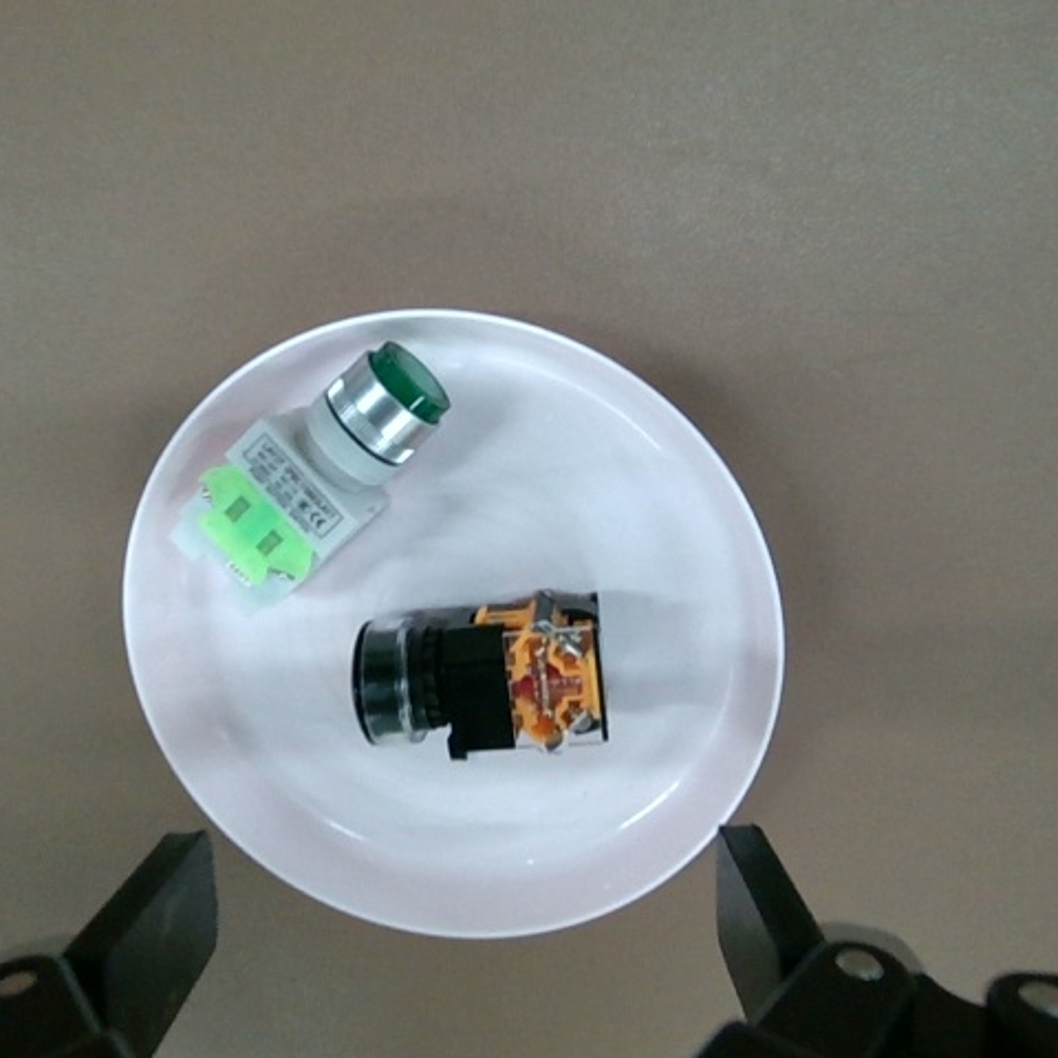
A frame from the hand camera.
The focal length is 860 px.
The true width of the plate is 0.183 metres.
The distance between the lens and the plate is 0.233 metres.
